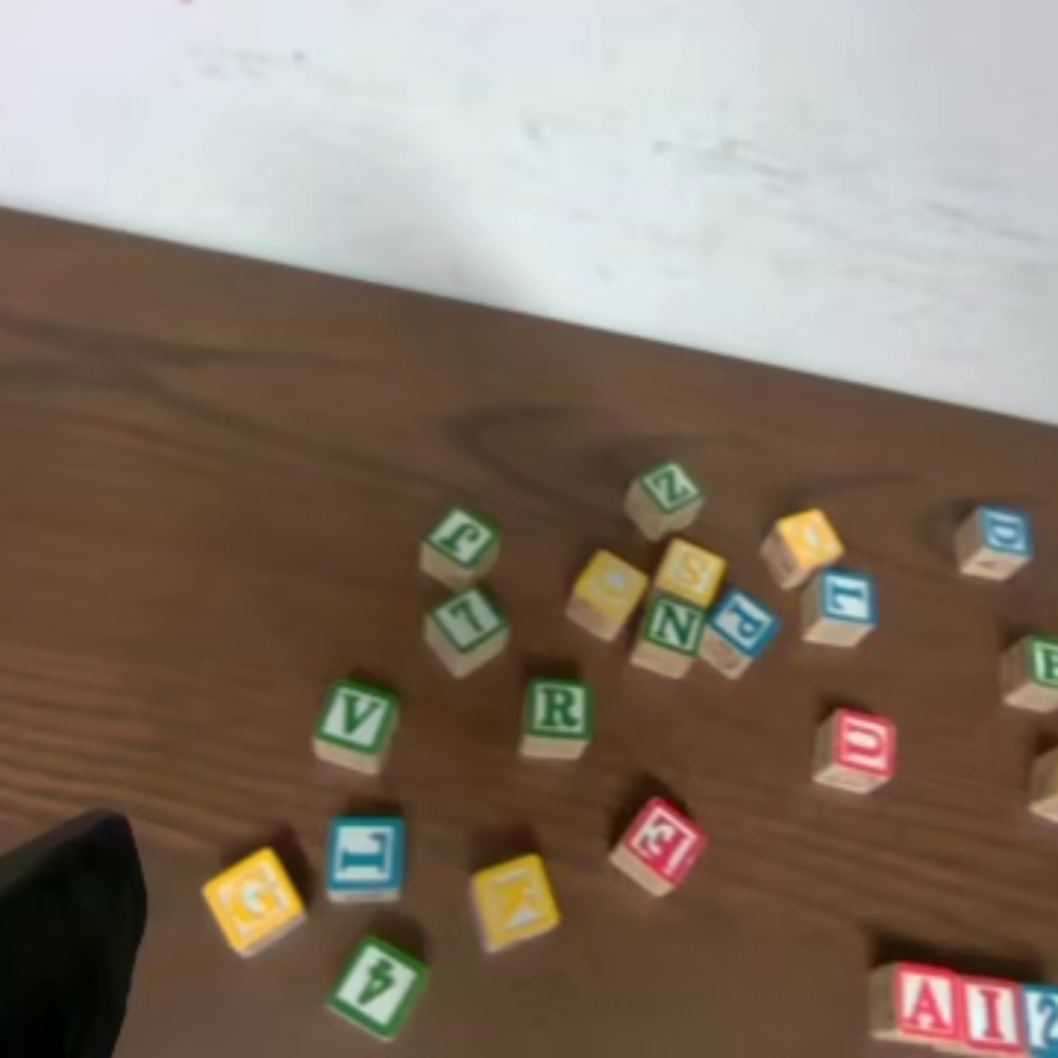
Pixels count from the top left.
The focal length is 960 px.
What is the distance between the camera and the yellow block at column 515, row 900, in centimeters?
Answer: About 40.7 centimeters from the camera.
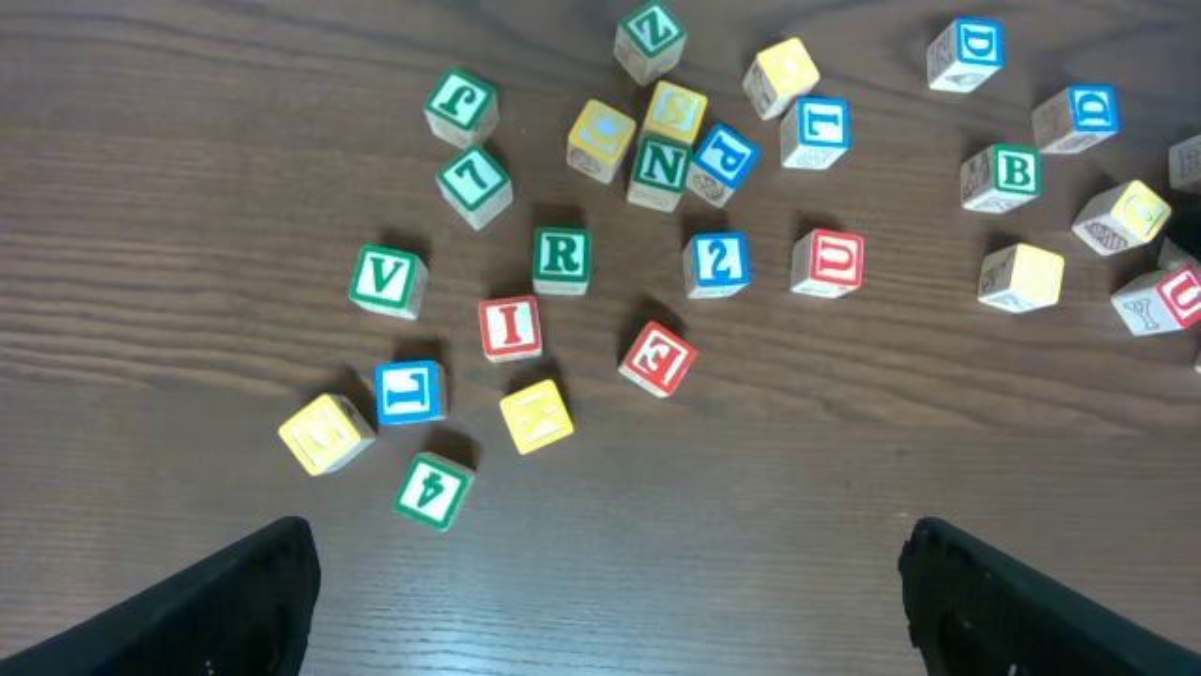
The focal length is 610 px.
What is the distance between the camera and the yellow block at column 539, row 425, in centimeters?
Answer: About 31.5 centimeters from the camera.
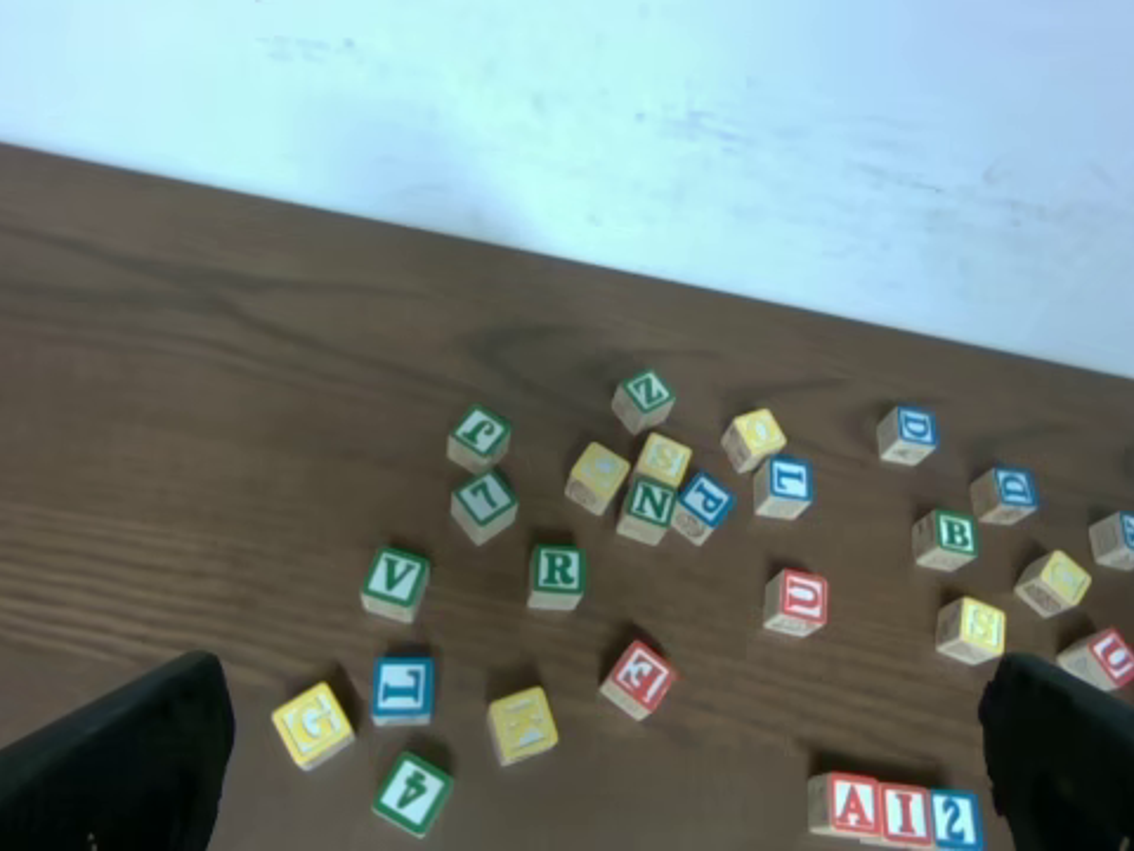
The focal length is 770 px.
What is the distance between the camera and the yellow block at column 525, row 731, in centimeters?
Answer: About 40.6 centimeters from the camera.
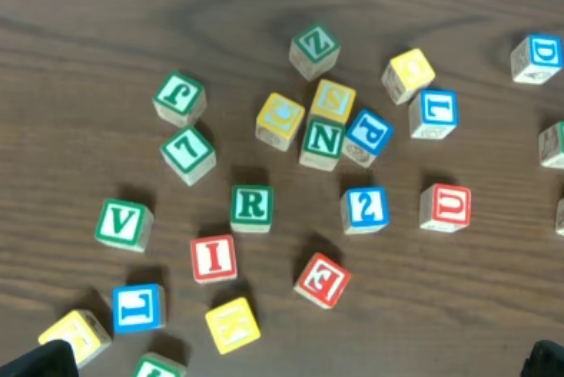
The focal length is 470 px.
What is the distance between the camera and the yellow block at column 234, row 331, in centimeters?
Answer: About 32.0 centimeters from the camera.
